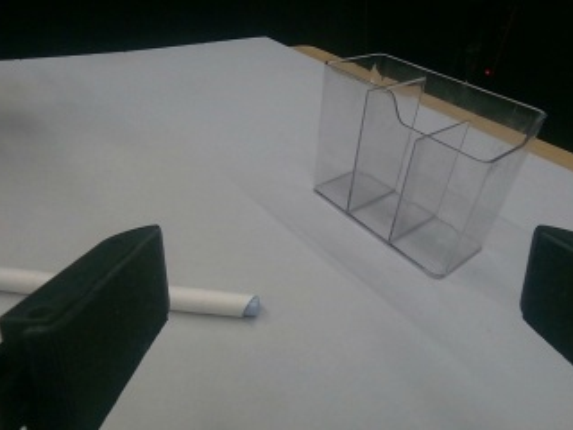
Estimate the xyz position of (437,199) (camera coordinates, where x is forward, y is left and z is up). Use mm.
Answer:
(222, -88, 9)

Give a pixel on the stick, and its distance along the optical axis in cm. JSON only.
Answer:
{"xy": [208, 301], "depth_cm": 20.7}

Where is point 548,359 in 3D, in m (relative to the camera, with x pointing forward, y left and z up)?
(0.202, -0.141, -0.077)

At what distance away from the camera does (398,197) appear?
24.5 centimetres

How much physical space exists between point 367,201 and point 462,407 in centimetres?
13.8

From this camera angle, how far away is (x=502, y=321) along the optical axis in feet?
0.727

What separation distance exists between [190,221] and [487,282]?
0.204m

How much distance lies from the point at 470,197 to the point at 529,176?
20.9 cm

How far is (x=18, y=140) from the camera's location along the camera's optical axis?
1.146 feet

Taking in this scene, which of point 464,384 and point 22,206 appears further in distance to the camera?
point 22,206

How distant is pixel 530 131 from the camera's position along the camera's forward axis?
0.695ft

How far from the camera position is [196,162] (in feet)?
1.128

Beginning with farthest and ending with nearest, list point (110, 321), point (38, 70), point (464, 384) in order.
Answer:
point (38, 70), point (464, 384), point (110, 321)

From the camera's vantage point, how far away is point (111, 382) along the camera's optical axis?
68 mm

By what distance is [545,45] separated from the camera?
5.773 feet

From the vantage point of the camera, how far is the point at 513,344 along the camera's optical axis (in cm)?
20.8

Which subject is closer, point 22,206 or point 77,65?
point 22,206

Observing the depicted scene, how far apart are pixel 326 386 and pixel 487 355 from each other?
9.0 centimetres
